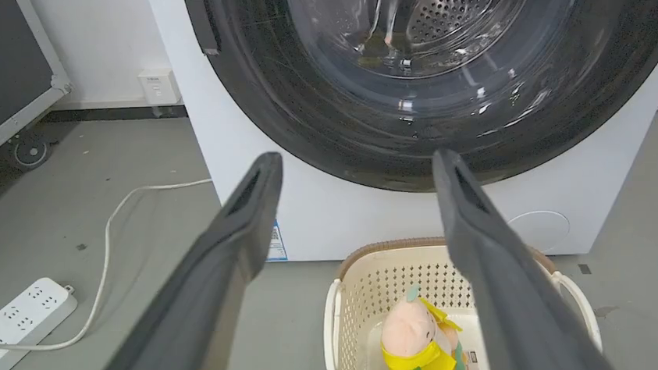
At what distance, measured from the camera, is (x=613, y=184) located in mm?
518

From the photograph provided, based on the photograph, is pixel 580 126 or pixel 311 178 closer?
pixel 580 126

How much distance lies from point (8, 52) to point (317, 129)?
0.916m

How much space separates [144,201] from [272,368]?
0.528 m

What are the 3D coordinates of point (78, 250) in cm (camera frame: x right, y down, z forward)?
(-51.6, 13.2, 84.6)

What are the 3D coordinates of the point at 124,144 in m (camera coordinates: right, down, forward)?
(-0.581, -0.119, 1.130)

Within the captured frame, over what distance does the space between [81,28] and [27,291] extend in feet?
2.263

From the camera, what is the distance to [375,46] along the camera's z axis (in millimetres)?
457

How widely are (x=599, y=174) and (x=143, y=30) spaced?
1.098 metres

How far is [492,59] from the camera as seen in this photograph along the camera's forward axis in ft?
1.465

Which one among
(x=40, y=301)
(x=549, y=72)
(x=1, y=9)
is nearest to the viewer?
(x=549, y=72)

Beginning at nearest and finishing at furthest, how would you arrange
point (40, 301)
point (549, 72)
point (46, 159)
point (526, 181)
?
point (549, 72), point (526, 181), point (40, 301), point (46, 159)

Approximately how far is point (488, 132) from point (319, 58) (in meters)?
0.224

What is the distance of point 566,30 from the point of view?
0.370 meters

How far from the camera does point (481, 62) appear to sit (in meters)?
0.451

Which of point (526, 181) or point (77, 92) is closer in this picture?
point (526, 181)

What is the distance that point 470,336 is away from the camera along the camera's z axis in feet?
1.922

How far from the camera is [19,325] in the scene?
0.693 meters

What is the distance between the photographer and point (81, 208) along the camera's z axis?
94.4 cm

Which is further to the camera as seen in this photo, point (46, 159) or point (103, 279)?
point (46, 159)

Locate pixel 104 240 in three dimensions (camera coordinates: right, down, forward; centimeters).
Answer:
(-46.7, 11.3, 85.4)

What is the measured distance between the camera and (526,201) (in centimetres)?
55.3

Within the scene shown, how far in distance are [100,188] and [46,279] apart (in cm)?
28.8
